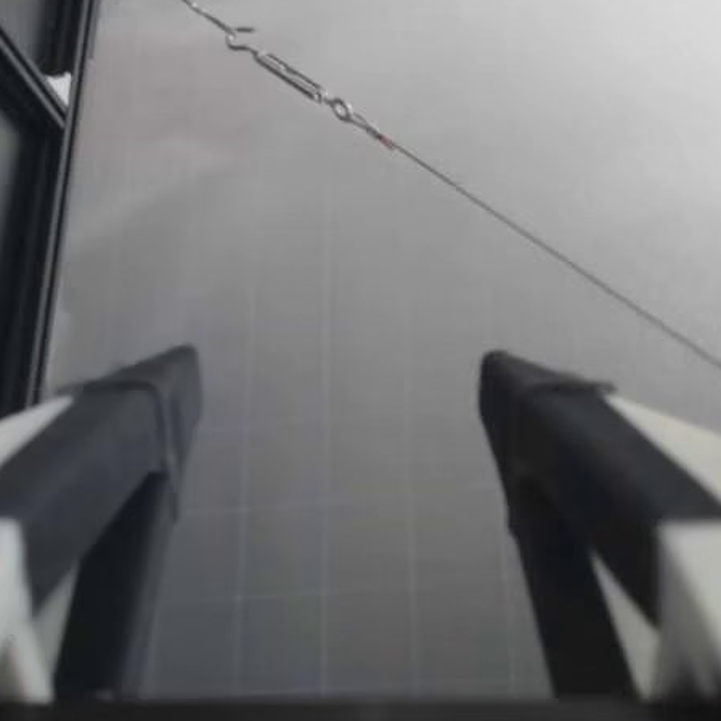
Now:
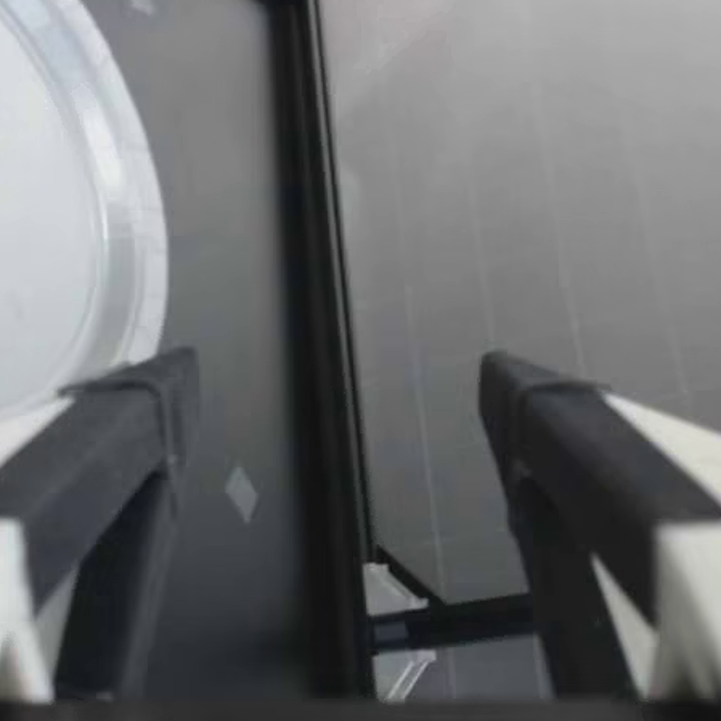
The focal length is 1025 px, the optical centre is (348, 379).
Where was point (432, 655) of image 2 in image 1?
out of view
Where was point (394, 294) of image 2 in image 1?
hidden
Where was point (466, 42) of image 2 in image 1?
[202, 215]
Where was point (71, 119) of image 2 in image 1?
out of view
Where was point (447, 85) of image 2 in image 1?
[176, 250]
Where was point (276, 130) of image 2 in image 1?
[2, 253]
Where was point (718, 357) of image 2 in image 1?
[359, 558]
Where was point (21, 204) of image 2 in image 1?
out of view
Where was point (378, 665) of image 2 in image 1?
out of view
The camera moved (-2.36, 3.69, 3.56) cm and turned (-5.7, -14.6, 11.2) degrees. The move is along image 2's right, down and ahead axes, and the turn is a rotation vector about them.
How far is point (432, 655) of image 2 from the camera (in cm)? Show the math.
Match in image 1: out of view, so can't triangulate
Depth by eye ≈ 51.4 cm
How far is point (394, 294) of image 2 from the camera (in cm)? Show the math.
Match in image 1: hidden, so can't triangulate
Depth by eye ≈ 60.3 cm
